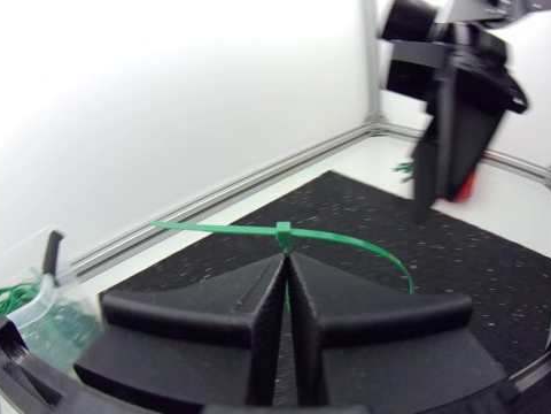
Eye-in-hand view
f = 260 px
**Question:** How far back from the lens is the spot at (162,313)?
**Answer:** Close to 1.6 in.

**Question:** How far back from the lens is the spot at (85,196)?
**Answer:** Close to 17.1 in.

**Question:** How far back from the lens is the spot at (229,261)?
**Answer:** Close to 17.0 in.

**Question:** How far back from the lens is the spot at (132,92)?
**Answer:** Close to 16.6 in.

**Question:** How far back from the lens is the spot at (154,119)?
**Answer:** Close to 18.6 in.

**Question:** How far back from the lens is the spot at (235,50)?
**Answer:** Close to 20.2 in.

